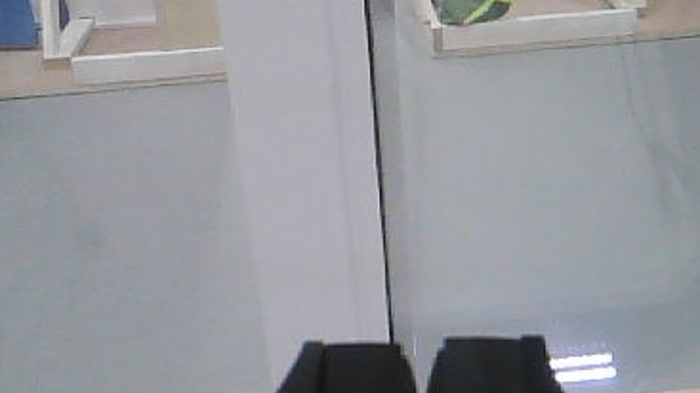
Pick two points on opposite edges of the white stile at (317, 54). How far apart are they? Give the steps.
Physical span ≈ 7.5 cm
Opposite edges: (226, 66), (368, 48)
Span in pixels = √((368 − 226)² + (66 − 48)²) = 143 px
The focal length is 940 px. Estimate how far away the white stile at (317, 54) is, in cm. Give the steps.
Distance from the camera = focal length × physical span / span in pixels = 940 × 7.5 / 143 = 49.3 cm
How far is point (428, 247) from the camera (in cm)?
56.5
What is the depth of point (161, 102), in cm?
52.2
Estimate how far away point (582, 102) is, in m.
0.543
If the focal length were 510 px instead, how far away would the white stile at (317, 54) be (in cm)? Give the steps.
Distance from the camera = focal length × physical span / span in pixels = 510 × 7.5 / 143 = 26.7 cm
